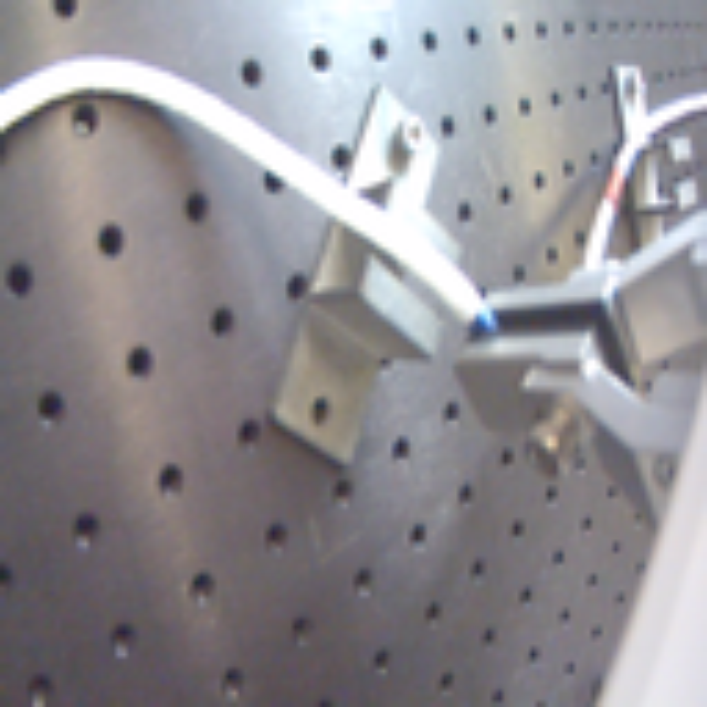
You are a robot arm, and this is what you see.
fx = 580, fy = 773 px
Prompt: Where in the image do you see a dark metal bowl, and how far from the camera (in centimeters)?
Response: can't see any dark metal bowl

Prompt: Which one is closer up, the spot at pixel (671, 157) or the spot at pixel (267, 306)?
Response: the spot at pixel (267, 306)

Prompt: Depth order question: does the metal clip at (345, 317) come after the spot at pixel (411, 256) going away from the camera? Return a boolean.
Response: true

